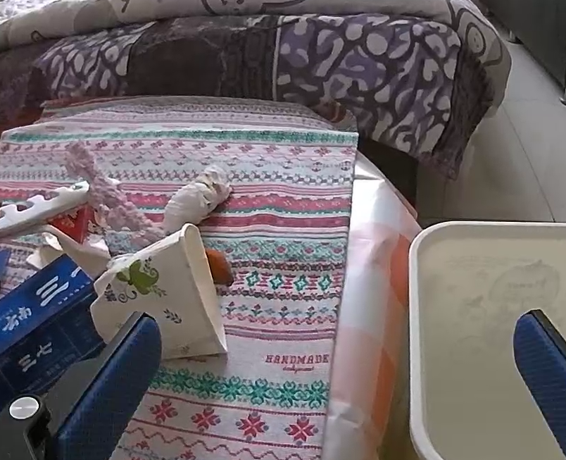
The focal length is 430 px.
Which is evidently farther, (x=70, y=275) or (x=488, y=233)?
(x=488, y=233)

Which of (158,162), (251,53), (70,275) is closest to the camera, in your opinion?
(70,275)

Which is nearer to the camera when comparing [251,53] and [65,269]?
[65,269]

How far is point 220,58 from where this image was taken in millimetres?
636

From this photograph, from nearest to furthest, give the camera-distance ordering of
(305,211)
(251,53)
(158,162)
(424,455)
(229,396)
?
(424,455)
(229,396)
(305,211)
(158,162)
(251,53)

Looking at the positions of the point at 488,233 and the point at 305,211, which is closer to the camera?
the point at 488,233

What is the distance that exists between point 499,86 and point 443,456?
0.602m

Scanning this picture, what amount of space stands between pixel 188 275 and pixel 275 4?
0.558 m

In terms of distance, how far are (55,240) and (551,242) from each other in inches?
17.30

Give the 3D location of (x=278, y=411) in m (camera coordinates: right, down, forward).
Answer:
(-0.005, 0.106, 0.239)

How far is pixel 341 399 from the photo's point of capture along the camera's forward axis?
0.242 metres

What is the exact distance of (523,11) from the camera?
1331mm

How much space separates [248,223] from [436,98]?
355 millimetres

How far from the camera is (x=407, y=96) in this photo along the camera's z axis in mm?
558

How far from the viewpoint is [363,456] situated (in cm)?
22.0

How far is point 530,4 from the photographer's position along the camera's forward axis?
1229 mm

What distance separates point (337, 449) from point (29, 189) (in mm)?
465

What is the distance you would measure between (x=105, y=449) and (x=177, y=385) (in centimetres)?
19.4

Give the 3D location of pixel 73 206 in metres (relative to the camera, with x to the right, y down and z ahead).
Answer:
(-0.176, -0.017, 0.334)

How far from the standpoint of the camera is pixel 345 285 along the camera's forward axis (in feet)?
1.014

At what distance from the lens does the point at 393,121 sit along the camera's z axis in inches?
22.64

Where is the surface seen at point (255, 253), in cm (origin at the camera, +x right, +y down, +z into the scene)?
(-2.2, 1.9, 34.6)

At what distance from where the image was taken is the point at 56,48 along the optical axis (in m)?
0.766
